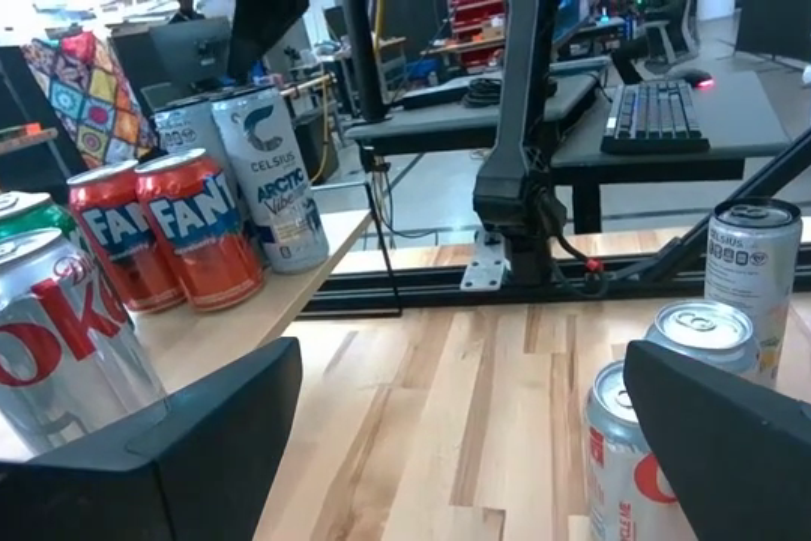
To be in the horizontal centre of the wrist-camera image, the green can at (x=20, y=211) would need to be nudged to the right.
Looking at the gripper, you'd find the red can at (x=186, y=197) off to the left in this shot.
